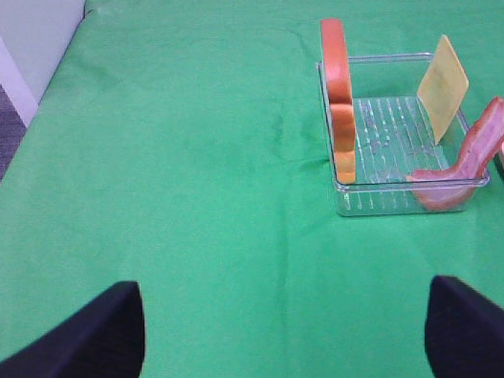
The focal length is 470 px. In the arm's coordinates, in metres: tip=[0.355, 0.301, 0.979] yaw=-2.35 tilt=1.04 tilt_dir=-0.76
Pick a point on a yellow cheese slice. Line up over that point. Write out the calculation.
Yellow cheese slice: at (443, 86)
Where the gripper would land: below the image
Offset right in the image ≈ 0.161 m
Offset up in the image ≈ 0.333 m
Image right, in the arm's axes = (cos(yaw), sin(yaw)) = (cos(-2.35), sin(-2.35)) = (-0.703, -0.711)
Image up, in the arm's axes = (-sin(yaw), cos(yaw)) = (0.711, -0.703)
Move = offset right × image right + offset up × image up = 0.161 × (-0.703, -0.711) + 0.333 × (0.711, -0.703) = (0.124, -0.349) m
New position = tip + move = (0.355, 0.301) + (0.124, -0.349) = (0.479, -0.048) m
Length of the move = √(0.124² + (-0.349)²) = 0.370 m
Lined up before moving (within 0.02 m)? 0.370 ≥ 0.02, so no
